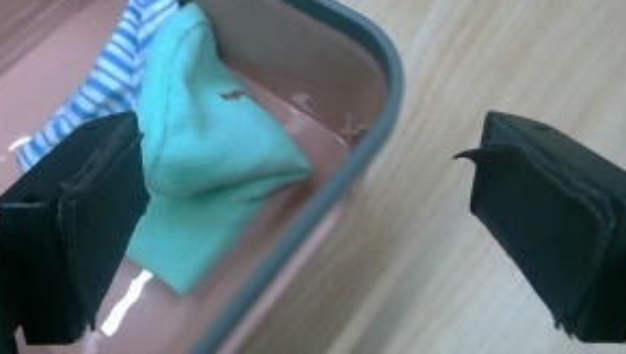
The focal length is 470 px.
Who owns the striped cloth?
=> I can't tell from the photo.
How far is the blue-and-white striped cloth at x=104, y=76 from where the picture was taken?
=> 23.0 cm
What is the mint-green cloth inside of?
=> The mint-green cloth is in the pinkish bin with the grey rim.
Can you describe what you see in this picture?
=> I see my two dark gripper fingers above a pinkish bin with a grey rim on a light wood-grain surface, with a mint-green cloth and a blue-and-white striped cloth inside the bin.
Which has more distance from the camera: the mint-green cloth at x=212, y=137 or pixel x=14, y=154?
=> pixel x=14, y=154
